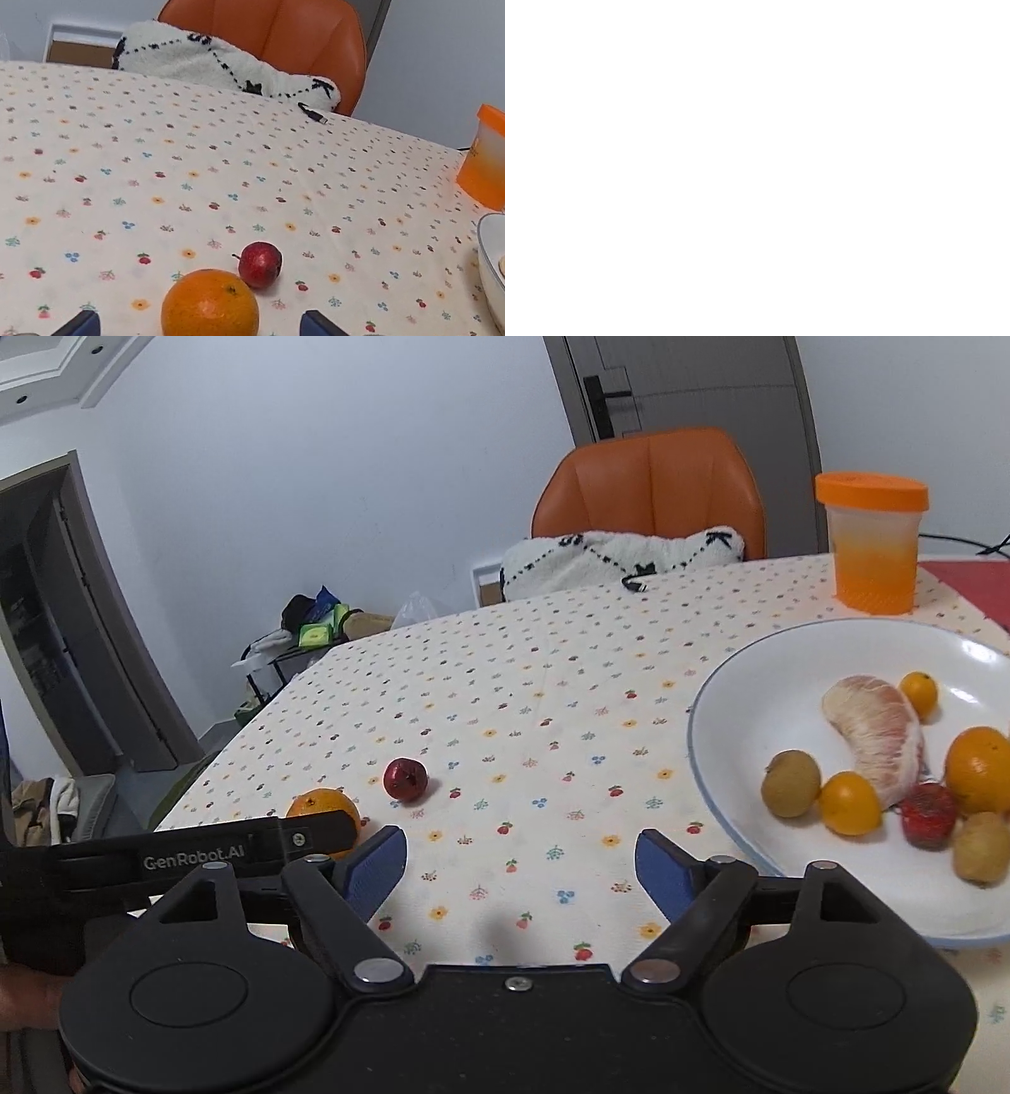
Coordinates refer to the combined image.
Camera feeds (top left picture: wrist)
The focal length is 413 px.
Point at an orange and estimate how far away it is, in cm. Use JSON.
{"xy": [210, 318], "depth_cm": 15.1}
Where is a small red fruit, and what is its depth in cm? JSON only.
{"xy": [261, 264], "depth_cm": 20.5}
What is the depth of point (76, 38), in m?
1.425
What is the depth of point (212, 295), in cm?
15.5
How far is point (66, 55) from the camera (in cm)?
142.9
